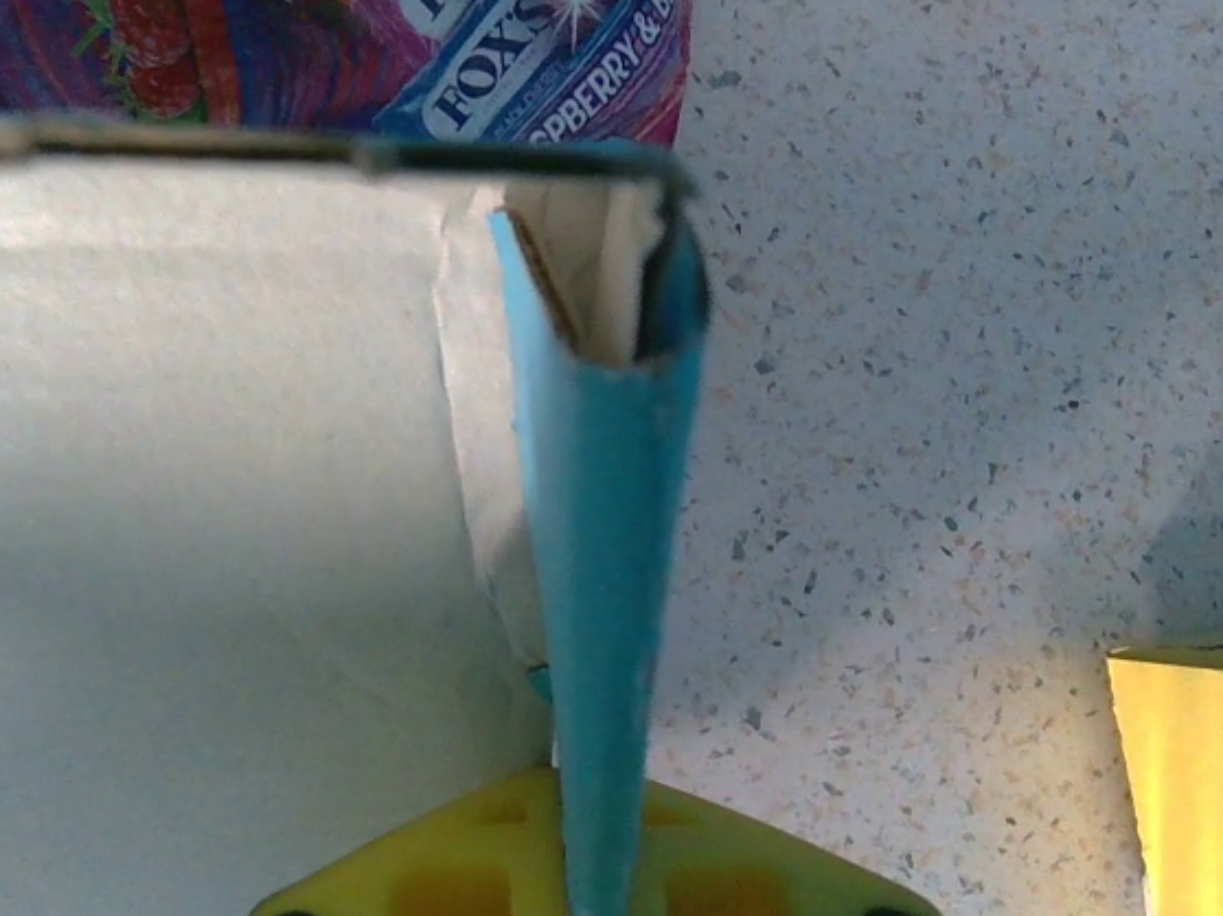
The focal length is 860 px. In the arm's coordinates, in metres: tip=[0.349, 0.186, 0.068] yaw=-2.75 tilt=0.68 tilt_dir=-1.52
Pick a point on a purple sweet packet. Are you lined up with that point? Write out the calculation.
Purple sweet packet: at (358, 44)
Spot straight below the gripper: (504, 762)
Error right in the picture ≈ -0.029 m
Error up in the picture ≈ 0.108 m
Picture right, in the arm's axes = (cos(yaw), sin(yaw)) = (cos(-2.75), sin(-2.75)) = (-0.924, -0.382)
Picture up, in the arm's axes = (-sin(yaw), cos(yaw)) = (0.382, -0.924)
Move = error right × picture right + error up × picture up = -0.029 × (-0.924, -0.382) + 0.108 × (0.382, -0.924) = (0.068, -0.089) m
Target = tip + move = (0.349, 0.186) + (0.068, -0.089) = (0.417, 0.097) m
Distance to move = √(0.068² + (-0.089)²) = 0.112 m
Lined up (within 0.02 m)? 0.112 ≥ 0.02, so no
